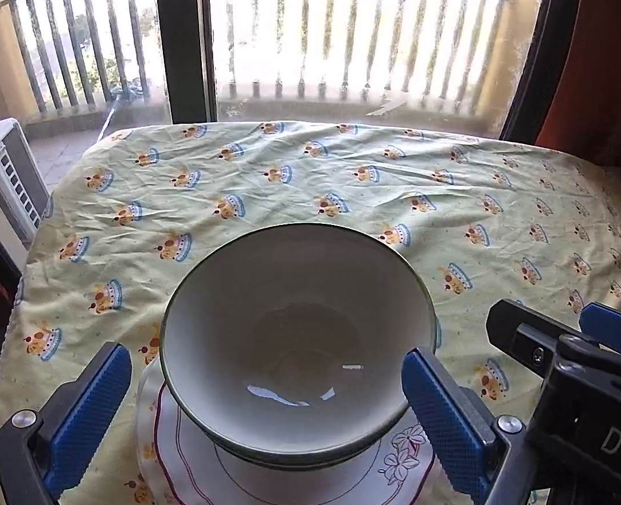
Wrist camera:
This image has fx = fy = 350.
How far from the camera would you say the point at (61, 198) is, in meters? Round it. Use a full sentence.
The distance between the lens and the point at (61, 198) is 0.34 m.
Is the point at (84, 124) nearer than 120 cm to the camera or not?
No
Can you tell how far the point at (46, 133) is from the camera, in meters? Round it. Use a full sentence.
The z-distance from the camera to the point at (46, 133) is 1.76 m.
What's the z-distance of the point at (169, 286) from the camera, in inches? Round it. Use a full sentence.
The point at (169, 286) is at a depth of 12 in.
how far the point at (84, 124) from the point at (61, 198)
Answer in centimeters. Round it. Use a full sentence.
The actual distance between the point at (84, 124) and the point at (61, 198) is close to 199 cm.
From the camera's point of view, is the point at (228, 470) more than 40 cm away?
No
